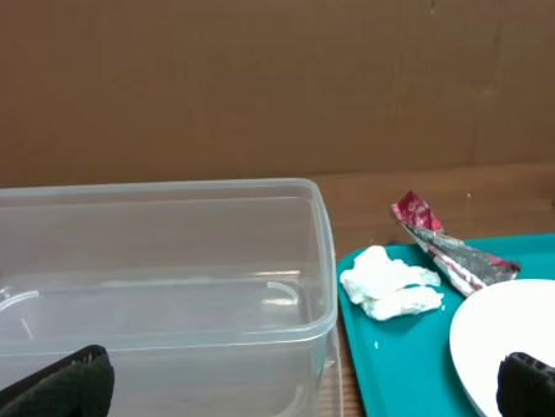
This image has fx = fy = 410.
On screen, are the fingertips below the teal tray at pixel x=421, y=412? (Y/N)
N

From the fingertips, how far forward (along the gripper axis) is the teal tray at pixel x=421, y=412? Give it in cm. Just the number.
11.5

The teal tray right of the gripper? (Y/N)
Y

